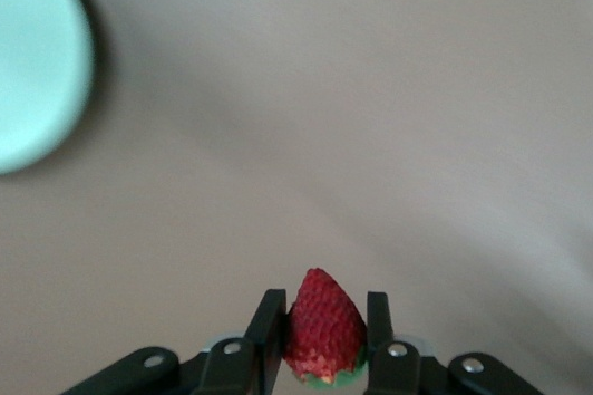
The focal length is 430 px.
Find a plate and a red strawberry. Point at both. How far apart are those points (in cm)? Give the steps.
Plate: pixel (42, 51), depth ≈ 34.3 cm
Red strawberry: pixel (324, 347), depth ≈ 13.2 cm
Gap across the image ≈ 28.2 cm
Depth gap = 34.3 - 13.2 = 21.1 cm
Distance = √(gap across the image² + depth gap²) = √(28.2² + 21.1²) = 35.2 cm
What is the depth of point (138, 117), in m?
0.357
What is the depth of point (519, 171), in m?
0.369
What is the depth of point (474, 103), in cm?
36.1
